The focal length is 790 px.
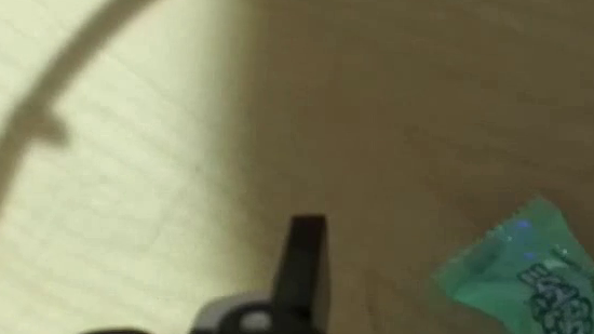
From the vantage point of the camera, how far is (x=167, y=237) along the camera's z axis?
0.23 meters

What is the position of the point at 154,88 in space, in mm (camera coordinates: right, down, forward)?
(-40, -23, 234)

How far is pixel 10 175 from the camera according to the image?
24.2 centimetres

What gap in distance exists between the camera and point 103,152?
23.5cm

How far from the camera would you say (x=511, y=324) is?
181mm

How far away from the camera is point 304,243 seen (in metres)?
0.14

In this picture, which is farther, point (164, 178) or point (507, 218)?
point (164, 178)

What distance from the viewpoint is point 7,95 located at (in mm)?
247

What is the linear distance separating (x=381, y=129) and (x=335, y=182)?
0.02 meters

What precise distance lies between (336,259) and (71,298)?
7.6 centimetres

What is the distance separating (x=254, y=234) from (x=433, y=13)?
77mm

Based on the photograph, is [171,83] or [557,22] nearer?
[557,22]

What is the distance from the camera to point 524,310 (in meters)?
0.18

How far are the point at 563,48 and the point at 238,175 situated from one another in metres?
0.09

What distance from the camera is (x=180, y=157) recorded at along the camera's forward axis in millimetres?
228

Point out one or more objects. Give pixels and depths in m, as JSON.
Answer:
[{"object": "green sachet", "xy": [577, 317], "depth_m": 0.175}]

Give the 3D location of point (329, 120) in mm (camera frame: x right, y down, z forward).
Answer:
(9, -13, 217)
